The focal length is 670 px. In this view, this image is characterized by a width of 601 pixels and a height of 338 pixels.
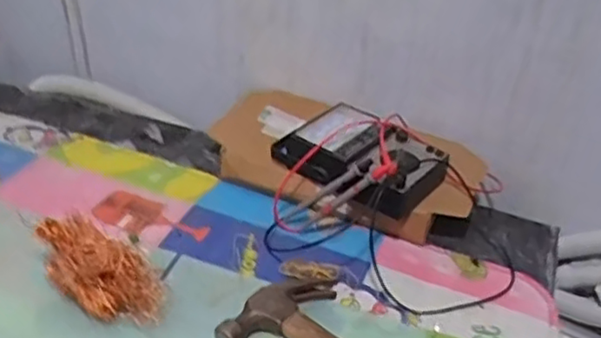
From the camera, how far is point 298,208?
2.554ft

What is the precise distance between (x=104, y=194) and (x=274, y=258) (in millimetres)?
226

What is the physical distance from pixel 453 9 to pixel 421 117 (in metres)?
0.20

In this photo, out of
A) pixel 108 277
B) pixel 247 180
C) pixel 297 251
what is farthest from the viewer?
pixel 247 180

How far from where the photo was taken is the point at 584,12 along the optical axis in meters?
0.69

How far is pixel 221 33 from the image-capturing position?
89.3 cm

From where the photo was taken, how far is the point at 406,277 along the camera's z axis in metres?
0.72

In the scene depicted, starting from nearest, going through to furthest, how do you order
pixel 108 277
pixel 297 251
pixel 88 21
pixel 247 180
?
pixel 108 277
pixel 297 251
pixel 247 180
pixel 88 21

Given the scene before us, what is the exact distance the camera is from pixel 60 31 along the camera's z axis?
3.213ft

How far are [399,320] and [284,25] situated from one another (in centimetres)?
40.2

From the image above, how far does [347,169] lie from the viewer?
28.78 inches

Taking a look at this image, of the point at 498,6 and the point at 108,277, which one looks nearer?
the point at 108,277

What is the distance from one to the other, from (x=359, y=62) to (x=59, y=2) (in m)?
0.43

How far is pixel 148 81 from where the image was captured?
3.246 feet

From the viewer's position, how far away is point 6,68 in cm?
104.1

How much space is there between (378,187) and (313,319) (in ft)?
0.53

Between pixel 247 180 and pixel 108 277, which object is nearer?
pixel 108 277

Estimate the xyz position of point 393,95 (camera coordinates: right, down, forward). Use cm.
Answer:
(12.7, -10.0, 91.1)

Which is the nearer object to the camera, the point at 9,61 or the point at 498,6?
the point at 498,6

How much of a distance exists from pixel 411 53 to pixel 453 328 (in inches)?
13.65

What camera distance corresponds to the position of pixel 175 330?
646 mm

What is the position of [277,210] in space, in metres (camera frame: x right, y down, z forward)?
(-0.027, 0.048, 0.780)

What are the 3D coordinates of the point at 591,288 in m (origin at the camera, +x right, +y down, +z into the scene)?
(0.387, 0.159, 0.891)
